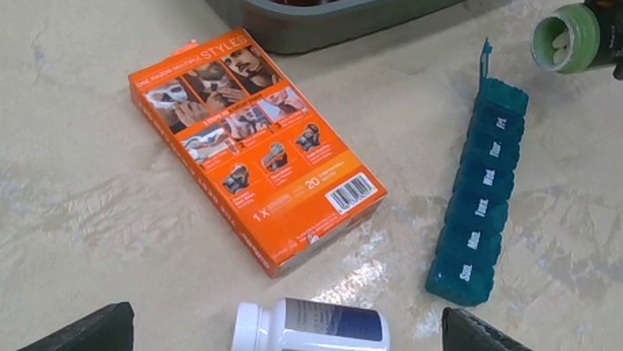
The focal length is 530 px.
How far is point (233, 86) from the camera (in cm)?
38.3
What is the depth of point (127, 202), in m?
0.355
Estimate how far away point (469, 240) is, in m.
0.368
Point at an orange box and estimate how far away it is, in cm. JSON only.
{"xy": [268, 159], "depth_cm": 36.2}
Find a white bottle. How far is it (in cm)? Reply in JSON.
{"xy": [308, 346], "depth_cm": 28.6}
